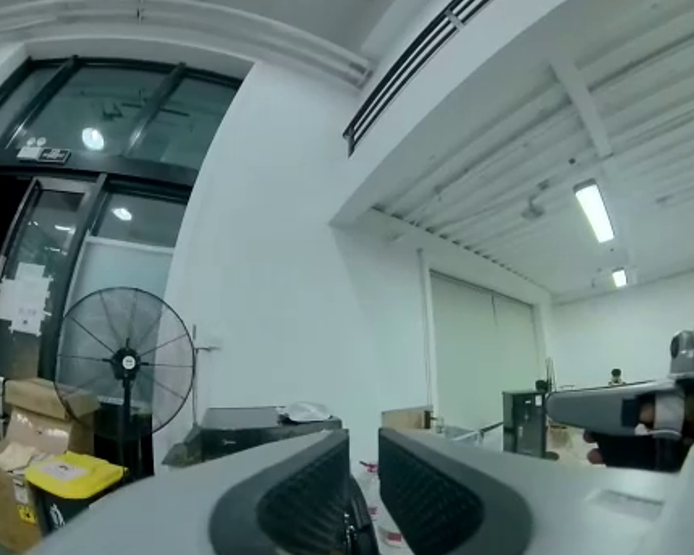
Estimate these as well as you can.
The point at (424, 397) and the machine seen at (254, 426) differ in depth, and the closer of them is the machine seen at (254, 426).
The distance from the camera to the point at (130, 372) comes out to 1.0 m.
The point at (531, 384) has a depth from the camera of 3.6 m.
For the point at (518, 306) versus the point at (536, 431), the deeper object is the point at (518, 306).
The z-distance from the camera to the point at (445, 160) is 1.8 m.
